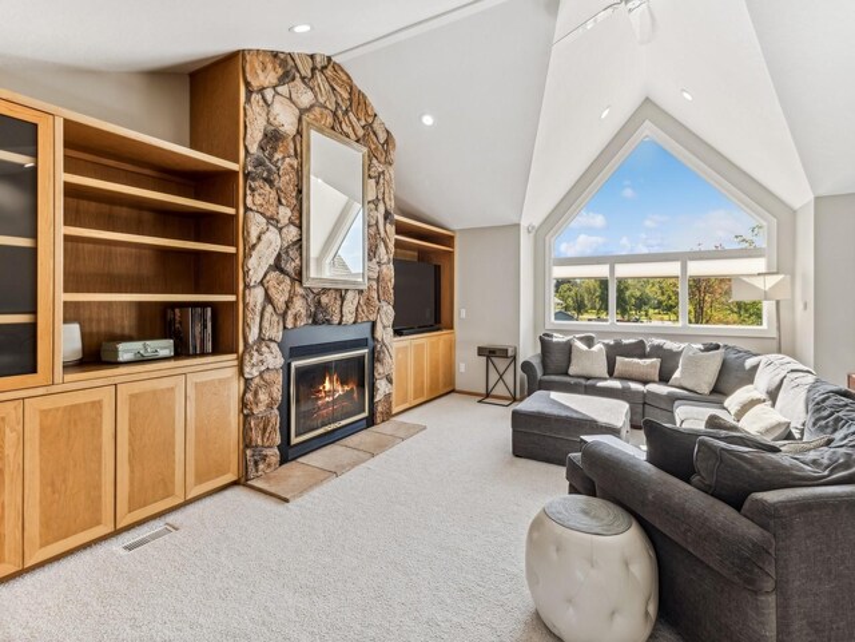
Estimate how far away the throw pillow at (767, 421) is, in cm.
261.3
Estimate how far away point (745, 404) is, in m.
3.246
